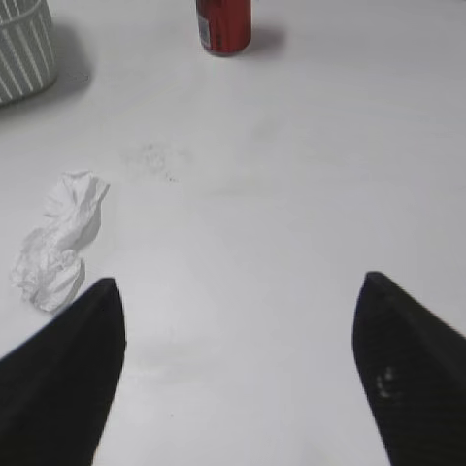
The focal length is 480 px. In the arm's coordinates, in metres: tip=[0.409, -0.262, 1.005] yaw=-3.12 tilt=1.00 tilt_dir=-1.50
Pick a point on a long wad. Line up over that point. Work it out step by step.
Long wad: at (55, 244)
Where the gripper would land: (265, 440)
Gap right in the picture ≈ -0.162 m
Gap up in the picture ≈ 0.148 m
Picture right, in the arm's axes = (cos(yaw), sin(yaw)) = (cos(-3.12), sin(-3.12)) = (-1.000, -0.022)
Picture up, in the arm's axes = (-sin(yaw), cos(yaw)) = (0.022, -1.000)
Move = gap right * picture right + gap up * picture up = -0.162 * (-1.000, -0.022) + 0.148 * (0.022, -1.000) = (0.165, -0.144) m
Goal = tip + move = (0.409, -0.262) + (0.165, -0.144) = (0.574, -0.406) m
Length of the move = sqrt(0.165^2 + (-0.144)^2) = 0.219 m
Lined up before the move (within 0.02 m)? 0.219 >= 0.02, so no
